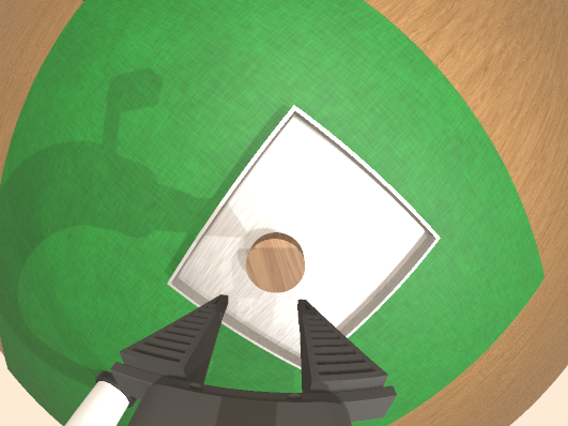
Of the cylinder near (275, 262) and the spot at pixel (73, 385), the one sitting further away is the spot at pixel (73, 385).
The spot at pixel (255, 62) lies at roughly 20.4 centimetres from the camera.
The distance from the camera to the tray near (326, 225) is 23.0 centimetres.
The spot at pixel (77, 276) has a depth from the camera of 25.6 centimetres.
